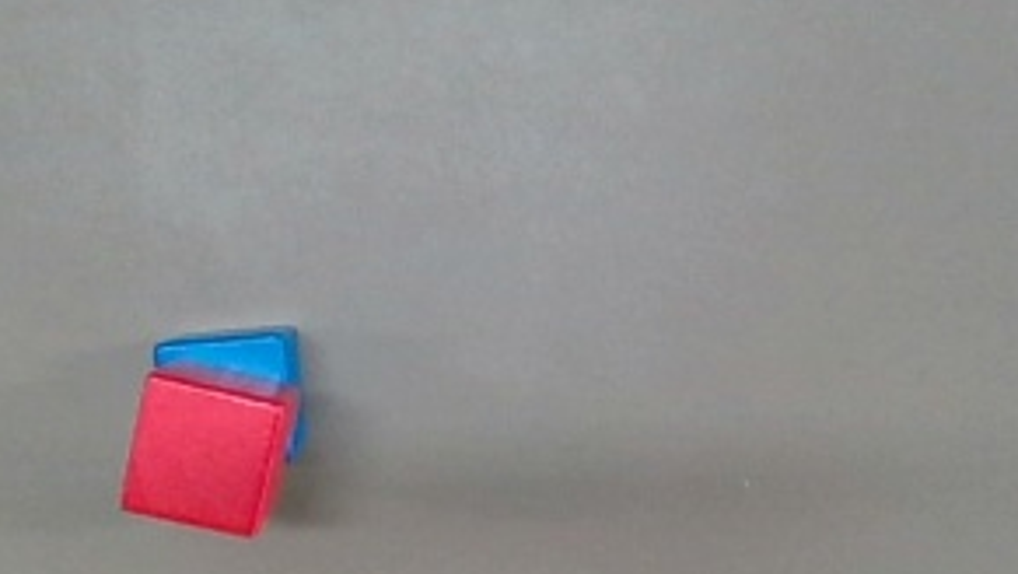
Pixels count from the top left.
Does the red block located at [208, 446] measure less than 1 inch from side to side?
no
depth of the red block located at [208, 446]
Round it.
18 inches
